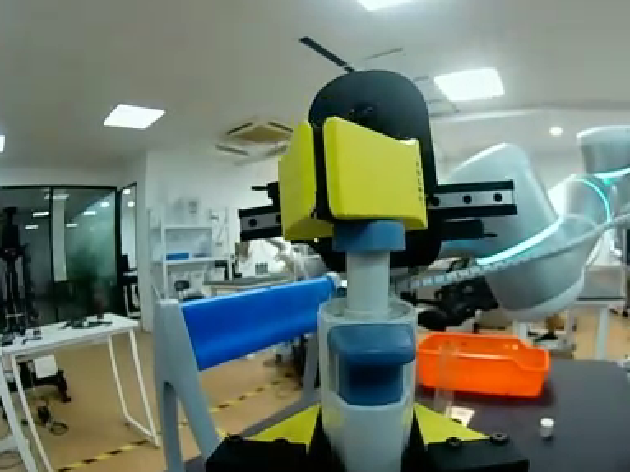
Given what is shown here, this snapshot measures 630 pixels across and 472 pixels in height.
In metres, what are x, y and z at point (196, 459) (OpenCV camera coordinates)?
(-0.198, 0.337, 0.441)

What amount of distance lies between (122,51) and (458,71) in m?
2.874

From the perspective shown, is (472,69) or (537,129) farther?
(537,129)

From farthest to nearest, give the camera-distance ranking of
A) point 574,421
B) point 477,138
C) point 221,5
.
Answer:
point 477,138 > point 221,5 > point 574,421

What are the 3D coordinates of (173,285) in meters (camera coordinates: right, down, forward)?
(-1.965, 0.629, 4.514)

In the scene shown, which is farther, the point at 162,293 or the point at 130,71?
the point at 162,293

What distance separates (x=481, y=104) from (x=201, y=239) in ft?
13.968

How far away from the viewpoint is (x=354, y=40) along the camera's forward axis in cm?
240.3

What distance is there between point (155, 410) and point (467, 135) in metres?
4.791

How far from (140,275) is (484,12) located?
5124 mm

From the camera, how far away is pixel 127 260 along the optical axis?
5.470 metres

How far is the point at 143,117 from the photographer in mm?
3392

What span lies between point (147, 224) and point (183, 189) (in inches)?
30.53

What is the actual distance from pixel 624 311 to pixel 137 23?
6410 millimetres

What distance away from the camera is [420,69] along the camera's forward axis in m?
2.847

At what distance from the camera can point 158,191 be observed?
185.16 inches

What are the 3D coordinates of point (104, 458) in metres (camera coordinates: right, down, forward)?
(-1.250, 1.171, 1.404)

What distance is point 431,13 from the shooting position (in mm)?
1976

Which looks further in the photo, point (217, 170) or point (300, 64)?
point (217, 170)

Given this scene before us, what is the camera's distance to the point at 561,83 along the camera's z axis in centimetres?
258.1

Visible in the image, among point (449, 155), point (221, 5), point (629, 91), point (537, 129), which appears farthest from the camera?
point (449, 155)

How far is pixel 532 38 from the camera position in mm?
2009

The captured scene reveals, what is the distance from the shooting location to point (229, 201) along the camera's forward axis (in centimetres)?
561.0
